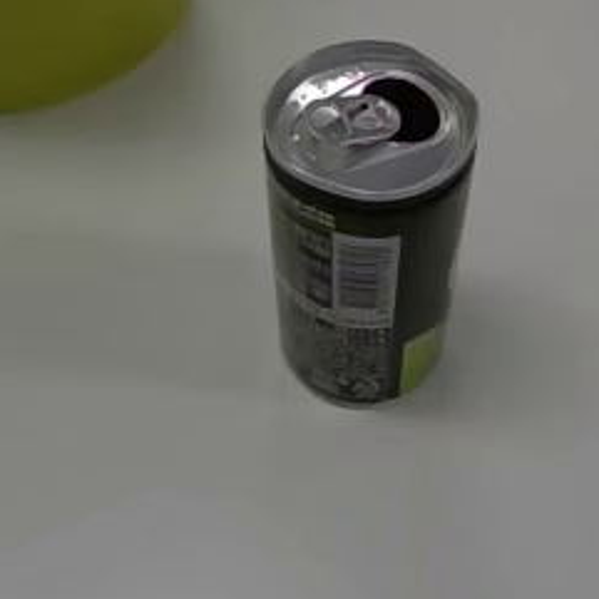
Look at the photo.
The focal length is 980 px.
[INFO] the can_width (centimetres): 5
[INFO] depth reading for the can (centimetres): 23
